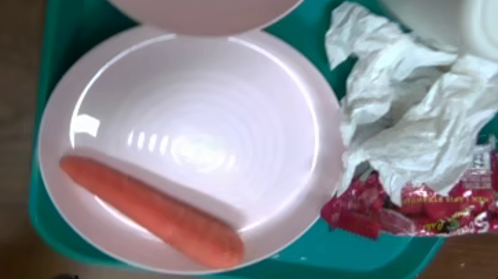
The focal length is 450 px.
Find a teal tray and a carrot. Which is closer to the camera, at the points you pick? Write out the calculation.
Teal tray: at (337, 263), depth ≈ 37.0 cm
Carrot: at (187, 228), depth ≈ 30.2 cm
Compare the depths: 30.2 < 37.0
Answer: carrot
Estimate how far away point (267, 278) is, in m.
0.351
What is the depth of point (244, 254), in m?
0.324
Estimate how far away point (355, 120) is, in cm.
26.3
